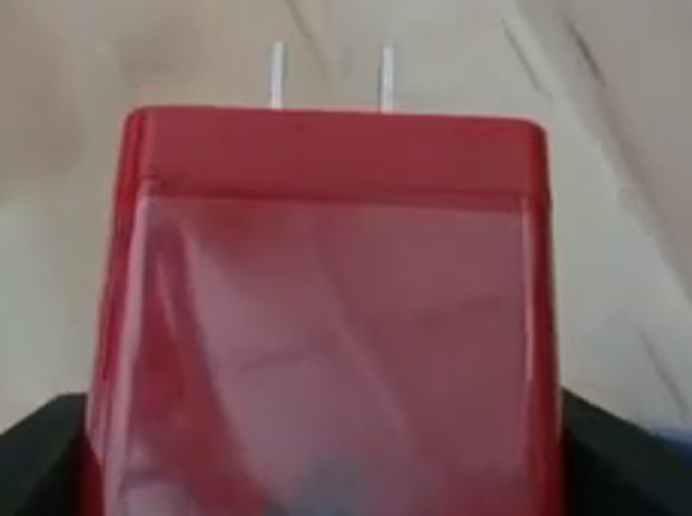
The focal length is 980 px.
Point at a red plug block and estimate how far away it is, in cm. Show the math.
Pixel: (324, 357)
Opposite edges: (95, 382), (560, 407)
Size in the image = sqrt((560 - 95)**2 + (407 - 382)**2) = 466 px
Physical size ~ 4.3 cm
Depth = focal length * physical size / size in the image = 980 * 4.3 / 466 = 9.0 cm
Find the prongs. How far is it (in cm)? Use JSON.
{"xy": [276, 82], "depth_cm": 22.5}
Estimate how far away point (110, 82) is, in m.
0.245
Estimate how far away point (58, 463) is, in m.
0.085
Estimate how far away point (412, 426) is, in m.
0.088
